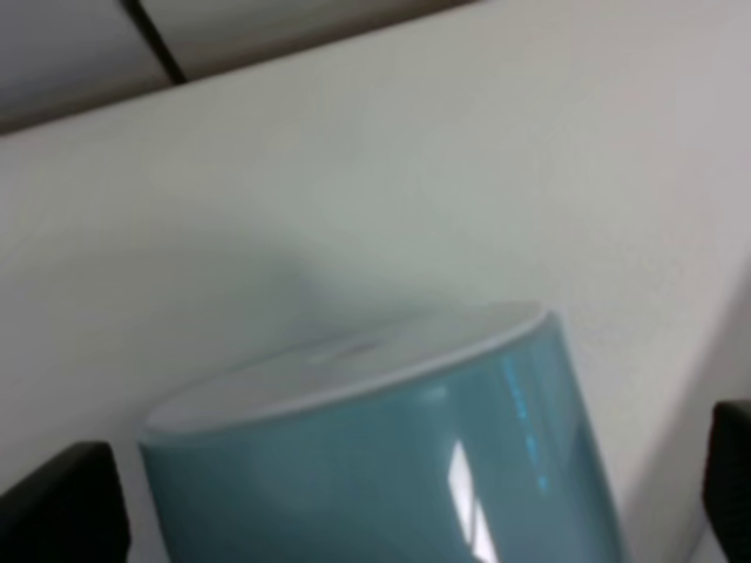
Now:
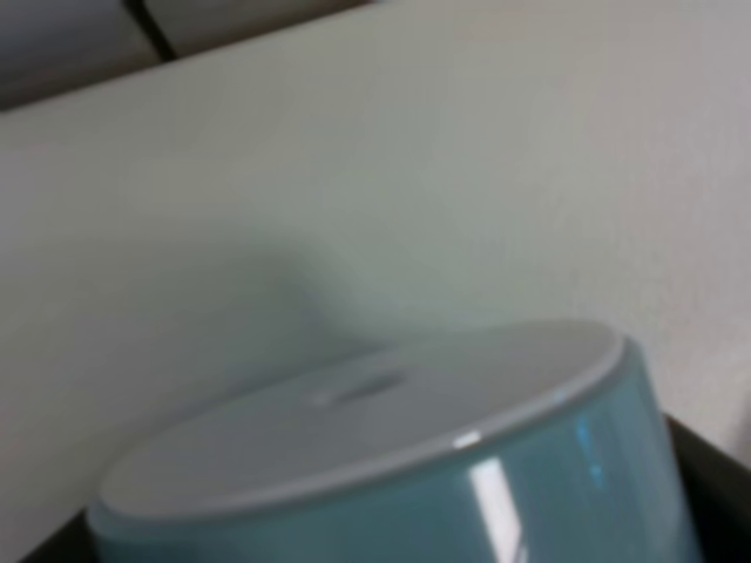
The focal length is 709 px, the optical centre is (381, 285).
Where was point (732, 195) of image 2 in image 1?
[665, 199]
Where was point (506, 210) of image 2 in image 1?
[469, 211]
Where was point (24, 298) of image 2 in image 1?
[53, 285]
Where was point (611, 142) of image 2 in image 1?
[560, 153]
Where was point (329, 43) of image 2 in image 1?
[316, 68]
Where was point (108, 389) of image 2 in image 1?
[125, 364]
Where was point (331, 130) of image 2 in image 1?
[318, 142]
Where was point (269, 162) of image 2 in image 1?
[264, 169]
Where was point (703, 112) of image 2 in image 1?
[639, 127]
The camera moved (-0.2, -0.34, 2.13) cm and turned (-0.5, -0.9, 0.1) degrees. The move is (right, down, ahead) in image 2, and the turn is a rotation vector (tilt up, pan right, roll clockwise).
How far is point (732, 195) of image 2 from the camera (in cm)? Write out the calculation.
In image 1: (665, 199)
Lens distortion: small
Without the rotation = (665, 199) rotated by (0.5, 0.9, -0.1) degrees = (678, 192)
Parallax in x = 678 − 732 = -54 px
Pixels from centre = 678 − 381 = 297 px
Depth = (focal length × move right − pixels from centre × move ahead) / parallax = (709 × (-0.2) − 297 × 2.13) / (-54) = (-141.8 − 632.61) / (-54) = -774.41 / (-54) = 14.3 cm
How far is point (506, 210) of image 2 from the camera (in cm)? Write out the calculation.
In image 1: (469, 211)
Lens distortion: small
Without the rotation = (469, 211) rotated by (0.5, 0.9, -0.1) degrees = (480, 204)
Parallax in x = 480 − 506 = -26 px
Pixels from centre = 480 − 381 = 99 px
Depth = (focal length × move right − pixels from centre × move ahead) / parallax = (709 × (-0.2) − 99 × 2.13) / (-26) = (-141.8 − 210.87) / (-26) = -352.67 / (-26) = 13.6 cm
